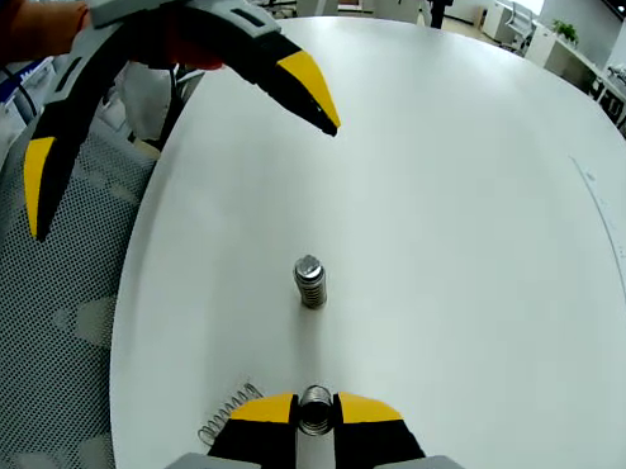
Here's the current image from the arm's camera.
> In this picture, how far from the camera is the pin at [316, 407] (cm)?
Approx. 9.7cm
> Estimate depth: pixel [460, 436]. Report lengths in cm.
Approx. 12.3cm
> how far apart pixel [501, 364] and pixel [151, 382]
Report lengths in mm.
Approx. 262mm
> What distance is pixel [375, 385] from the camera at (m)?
Approx. 0.147m
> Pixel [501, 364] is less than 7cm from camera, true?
No
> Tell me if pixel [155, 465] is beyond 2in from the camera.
Yes
